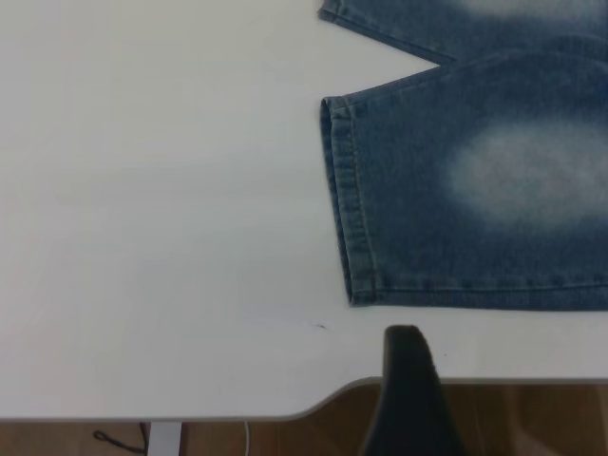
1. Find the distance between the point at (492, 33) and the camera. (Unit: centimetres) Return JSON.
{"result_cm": 50.5}
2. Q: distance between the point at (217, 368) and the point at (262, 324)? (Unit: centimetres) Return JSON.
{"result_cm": 4.3}
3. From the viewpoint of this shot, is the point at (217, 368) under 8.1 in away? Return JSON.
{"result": false}
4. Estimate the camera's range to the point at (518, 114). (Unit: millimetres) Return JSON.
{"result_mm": 473}
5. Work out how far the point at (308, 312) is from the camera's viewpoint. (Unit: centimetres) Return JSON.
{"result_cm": 41.7}
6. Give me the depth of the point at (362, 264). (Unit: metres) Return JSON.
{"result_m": 0.428}
